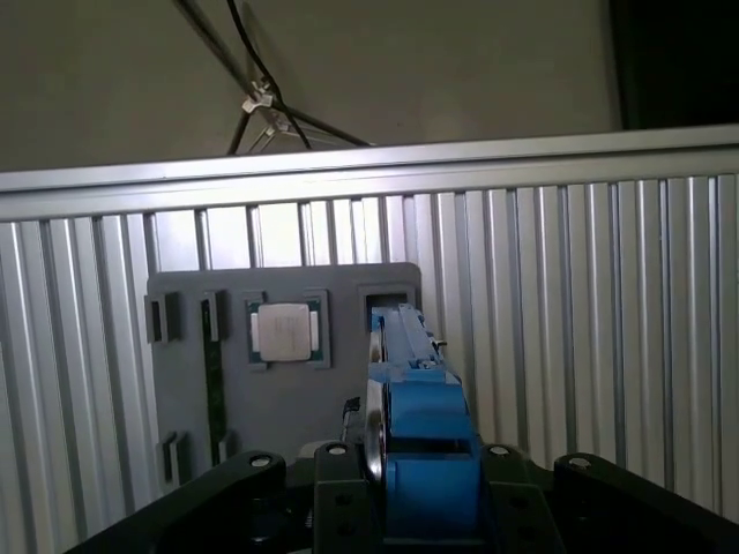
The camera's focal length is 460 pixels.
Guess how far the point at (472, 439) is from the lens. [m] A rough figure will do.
0.11 m
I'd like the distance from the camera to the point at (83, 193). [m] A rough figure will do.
0.35 m
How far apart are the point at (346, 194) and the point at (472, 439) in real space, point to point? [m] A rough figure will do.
0.27 m
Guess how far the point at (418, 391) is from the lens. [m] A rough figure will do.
0.12 m
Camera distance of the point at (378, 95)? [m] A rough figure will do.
1.14 m
